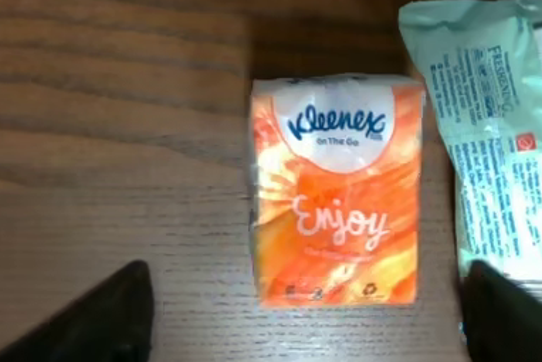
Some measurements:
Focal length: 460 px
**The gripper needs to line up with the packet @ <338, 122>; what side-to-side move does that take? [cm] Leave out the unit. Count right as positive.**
1.1

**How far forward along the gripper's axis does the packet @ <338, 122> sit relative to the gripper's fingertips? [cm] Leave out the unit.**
5.1

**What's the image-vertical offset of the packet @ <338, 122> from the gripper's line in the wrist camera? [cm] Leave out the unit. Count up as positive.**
1.3

